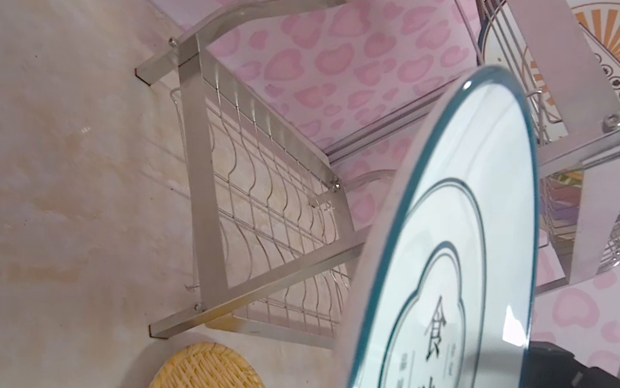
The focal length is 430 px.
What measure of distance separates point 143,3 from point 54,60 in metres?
0.191

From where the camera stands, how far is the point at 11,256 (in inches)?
10.93

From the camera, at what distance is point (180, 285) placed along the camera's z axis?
0.401m

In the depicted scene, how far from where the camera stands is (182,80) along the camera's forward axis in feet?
1.518

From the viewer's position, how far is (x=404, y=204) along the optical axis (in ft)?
0.273

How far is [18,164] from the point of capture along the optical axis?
1.016 ft

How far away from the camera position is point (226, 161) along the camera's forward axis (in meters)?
0.568

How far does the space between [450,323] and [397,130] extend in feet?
2.823

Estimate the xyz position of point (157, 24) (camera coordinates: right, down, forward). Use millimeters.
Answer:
(-185, -189, 552)

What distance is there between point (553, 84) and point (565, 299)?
62.8 cm

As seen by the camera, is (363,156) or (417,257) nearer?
(417,257)

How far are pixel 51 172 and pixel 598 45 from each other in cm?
46.6

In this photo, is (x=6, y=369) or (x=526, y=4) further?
(x=526, y=4)

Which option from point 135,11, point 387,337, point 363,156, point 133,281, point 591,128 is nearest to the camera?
point 387,337

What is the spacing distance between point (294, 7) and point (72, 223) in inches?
9.89

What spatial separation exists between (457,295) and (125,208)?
31.8 centimetres

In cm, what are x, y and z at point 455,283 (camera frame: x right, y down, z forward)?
(5.0, 3.0, 14.5)

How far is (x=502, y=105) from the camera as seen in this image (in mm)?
134

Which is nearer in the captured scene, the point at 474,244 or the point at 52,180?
the point at 474,244

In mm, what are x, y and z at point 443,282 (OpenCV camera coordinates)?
(43, 27, 136)

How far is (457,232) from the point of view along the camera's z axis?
13.6cm

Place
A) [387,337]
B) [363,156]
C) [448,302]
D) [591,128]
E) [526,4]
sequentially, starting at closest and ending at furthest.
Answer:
[387,337] < [448,302] < [591,128] < [526,4] < [363,156]

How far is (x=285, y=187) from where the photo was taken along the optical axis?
0.699 meters
